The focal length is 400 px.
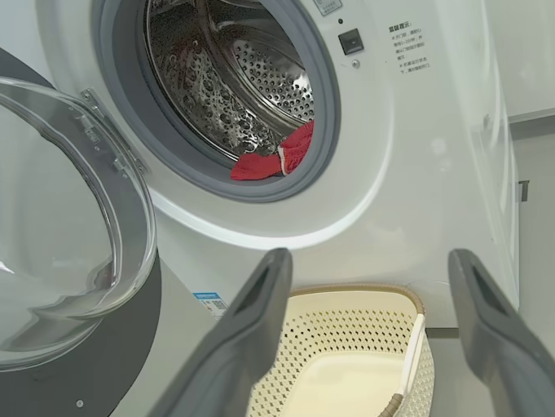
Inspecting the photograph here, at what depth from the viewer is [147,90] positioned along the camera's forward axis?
0.602 meters

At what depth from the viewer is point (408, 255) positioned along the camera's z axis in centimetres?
51.3

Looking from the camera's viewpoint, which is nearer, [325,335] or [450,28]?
[450,28]

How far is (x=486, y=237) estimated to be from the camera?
0.445m

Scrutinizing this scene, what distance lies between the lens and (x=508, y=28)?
0.819 metres

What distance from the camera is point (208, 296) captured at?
749mm

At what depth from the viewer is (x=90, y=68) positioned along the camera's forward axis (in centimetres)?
55.9

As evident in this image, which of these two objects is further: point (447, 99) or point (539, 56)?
point (539, 56)

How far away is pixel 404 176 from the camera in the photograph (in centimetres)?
45.4

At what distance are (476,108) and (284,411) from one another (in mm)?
514

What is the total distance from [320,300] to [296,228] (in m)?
0.123

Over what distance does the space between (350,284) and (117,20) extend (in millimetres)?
433

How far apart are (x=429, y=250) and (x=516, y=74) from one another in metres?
0.611

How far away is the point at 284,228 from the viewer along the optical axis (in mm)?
604

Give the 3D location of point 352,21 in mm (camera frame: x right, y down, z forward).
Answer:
(74, -182, 407)

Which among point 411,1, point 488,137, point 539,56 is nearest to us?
point 411,1

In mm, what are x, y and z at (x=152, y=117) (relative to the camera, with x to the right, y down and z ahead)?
(-168, -122, 611)

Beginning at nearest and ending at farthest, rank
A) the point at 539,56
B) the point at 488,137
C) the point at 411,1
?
the point at 411,1
the point at 488,137
the point at 539,56

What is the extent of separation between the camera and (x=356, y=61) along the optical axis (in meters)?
0.427

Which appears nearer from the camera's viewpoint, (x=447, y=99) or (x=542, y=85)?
(x=447, y=99)

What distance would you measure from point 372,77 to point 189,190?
0.331 metres

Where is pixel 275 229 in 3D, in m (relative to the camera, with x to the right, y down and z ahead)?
(-0.004, 0.032, 0.614)

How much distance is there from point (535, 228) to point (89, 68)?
744 mm
